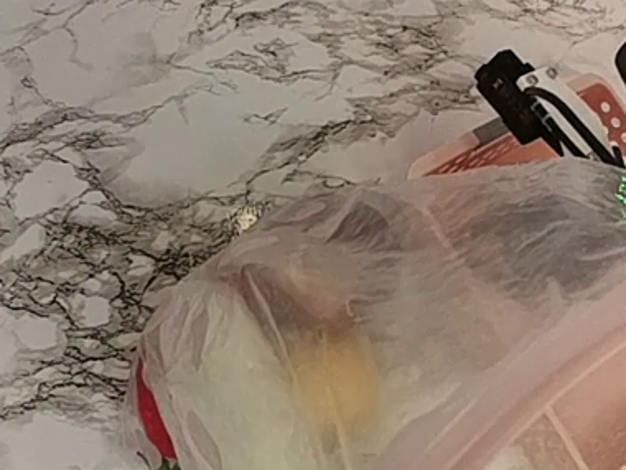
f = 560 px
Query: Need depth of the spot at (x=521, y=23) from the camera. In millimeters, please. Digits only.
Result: 496
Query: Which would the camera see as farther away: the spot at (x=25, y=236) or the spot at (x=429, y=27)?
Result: spot at (x=429, y=27)
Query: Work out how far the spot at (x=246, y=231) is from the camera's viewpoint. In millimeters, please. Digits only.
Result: 391
